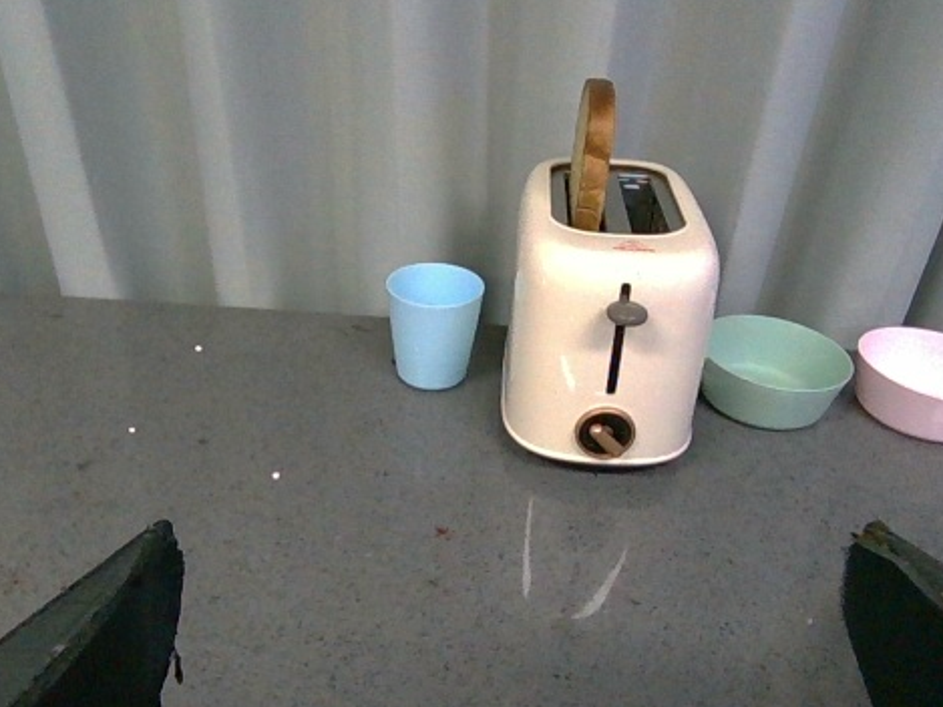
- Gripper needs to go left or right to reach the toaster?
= right
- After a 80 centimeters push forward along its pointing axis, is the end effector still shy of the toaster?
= no
